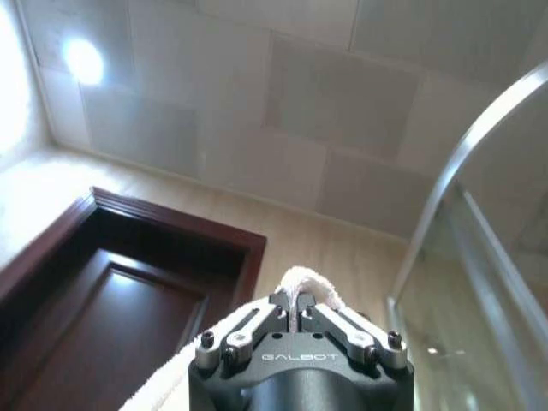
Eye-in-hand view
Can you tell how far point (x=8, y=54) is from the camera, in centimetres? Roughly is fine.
121 centimetres
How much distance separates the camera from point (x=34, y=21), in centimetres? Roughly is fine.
124 centimetres
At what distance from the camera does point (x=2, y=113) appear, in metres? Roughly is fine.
1.23 metres
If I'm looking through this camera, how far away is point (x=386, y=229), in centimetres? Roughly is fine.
137 centimetres
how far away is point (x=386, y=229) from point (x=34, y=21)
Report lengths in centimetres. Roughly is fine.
178 centimetres
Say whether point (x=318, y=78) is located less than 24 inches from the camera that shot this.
no
